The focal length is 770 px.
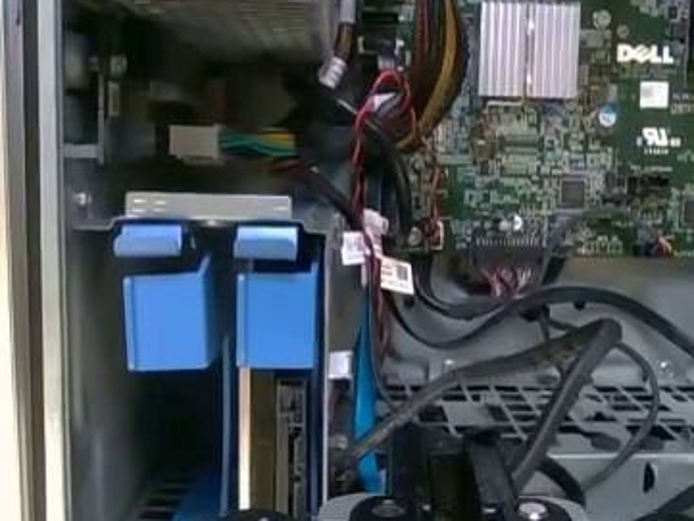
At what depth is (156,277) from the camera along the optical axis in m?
0.206

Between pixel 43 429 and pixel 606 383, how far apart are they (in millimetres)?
250

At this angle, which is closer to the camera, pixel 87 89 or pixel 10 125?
pixel 87 89

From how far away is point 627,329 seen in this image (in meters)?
0.360

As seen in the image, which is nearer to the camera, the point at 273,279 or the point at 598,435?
the point at 273,279

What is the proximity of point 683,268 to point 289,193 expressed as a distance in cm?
19.8

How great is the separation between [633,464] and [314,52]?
19.3cm

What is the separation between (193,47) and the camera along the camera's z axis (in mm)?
273

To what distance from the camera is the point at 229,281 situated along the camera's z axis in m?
0.220

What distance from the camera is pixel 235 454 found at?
0.784 ft

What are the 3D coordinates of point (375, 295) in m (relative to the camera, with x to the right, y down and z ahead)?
(0.011, 0.013, 0.283)

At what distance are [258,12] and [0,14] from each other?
19.6 centimetres

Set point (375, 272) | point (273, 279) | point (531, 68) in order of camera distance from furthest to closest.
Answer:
point (531, 68) > point (375, 272) > point (273, 279)

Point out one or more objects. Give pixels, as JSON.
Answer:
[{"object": "black disk wire", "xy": [583, 335]}]

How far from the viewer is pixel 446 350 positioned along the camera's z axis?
0.360m

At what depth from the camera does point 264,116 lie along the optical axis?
331mm

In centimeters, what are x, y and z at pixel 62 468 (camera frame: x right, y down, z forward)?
(-7.5, 5.5, 20.5)

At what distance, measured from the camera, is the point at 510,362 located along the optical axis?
1.136 feet
